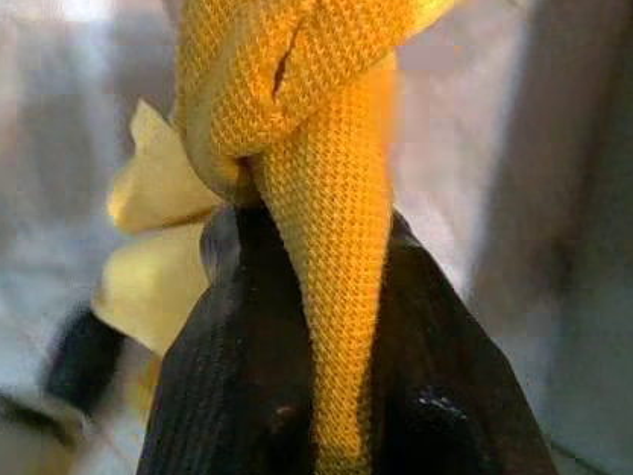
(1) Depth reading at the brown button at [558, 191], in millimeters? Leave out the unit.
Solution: not in this picture
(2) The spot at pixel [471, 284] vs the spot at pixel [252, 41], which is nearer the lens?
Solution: spot at pixel [252, 41]
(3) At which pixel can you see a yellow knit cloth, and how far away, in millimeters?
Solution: [336, 34], 59 mm
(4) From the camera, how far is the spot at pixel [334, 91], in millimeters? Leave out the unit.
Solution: 63
